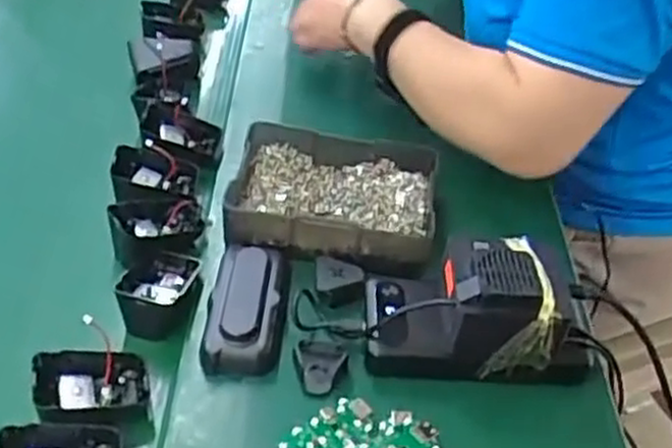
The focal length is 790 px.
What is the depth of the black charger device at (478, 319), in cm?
53.6
